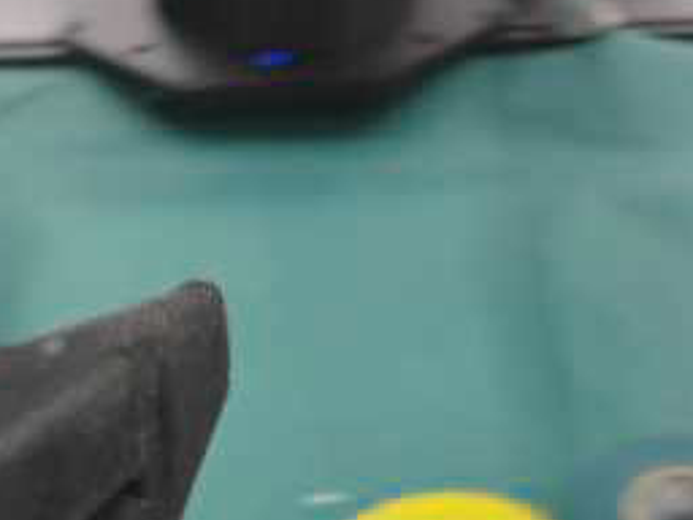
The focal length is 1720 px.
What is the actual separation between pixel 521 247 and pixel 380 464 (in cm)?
13.7

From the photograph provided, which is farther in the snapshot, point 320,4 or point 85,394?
point 320,4

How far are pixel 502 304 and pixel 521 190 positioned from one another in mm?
82

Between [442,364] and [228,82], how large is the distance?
20.3 cm

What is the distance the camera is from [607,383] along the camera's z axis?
0.598 meters

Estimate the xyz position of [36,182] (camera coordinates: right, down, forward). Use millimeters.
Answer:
(-127, -32, 722)

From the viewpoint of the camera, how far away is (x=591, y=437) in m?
0.574

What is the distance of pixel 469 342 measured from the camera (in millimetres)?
618

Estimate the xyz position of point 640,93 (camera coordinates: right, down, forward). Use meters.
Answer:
(0.131, -0.075, 0.765)

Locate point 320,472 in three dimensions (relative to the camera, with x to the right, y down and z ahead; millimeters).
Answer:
(-8, 69, 561)

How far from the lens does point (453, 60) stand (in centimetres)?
79.2

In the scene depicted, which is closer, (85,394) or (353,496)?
(85,394)

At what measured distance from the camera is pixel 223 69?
0.764 meters

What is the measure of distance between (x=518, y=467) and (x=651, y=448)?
0.158 feet

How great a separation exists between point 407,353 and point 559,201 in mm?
117

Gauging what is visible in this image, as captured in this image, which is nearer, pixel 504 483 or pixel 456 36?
pixel 504 483

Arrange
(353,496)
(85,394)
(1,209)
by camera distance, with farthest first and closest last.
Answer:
(1,209) → (353,496) → (85,394)

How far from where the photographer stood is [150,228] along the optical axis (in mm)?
689

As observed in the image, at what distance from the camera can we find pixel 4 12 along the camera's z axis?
2.840 feet

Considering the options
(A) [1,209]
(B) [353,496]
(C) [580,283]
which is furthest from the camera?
(A) [1,209]

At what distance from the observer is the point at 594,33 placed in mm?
804

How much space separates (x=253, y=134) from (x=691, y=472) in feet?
0.961

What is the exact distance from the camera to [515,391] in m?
0.595
